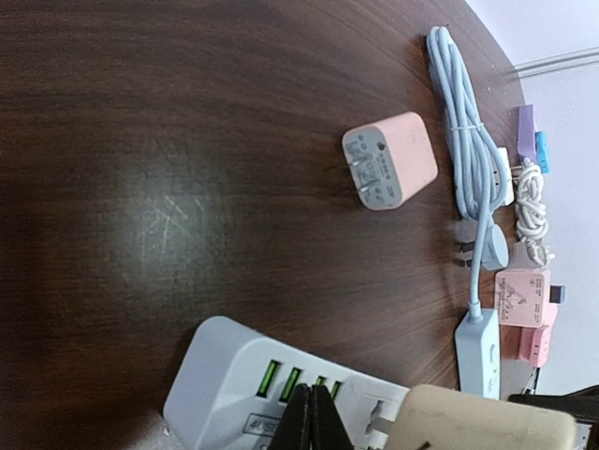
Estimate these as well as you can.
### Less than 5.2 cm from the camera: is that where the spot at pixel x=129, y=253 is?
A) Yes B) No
B

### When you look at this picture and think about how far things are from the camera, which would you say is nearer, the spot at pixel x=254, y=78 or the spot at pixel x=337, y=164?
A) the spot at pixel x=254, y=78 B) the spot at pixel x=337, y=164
A

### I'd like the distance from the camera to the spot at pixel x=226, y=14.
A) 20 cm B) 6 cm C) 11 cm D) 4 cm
C

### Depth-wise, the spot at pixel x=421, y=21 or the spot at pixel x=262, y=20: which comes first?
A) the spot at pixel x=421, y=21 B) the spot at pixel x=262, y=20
B

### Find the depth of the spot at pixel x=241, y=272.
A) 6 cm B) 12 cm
B

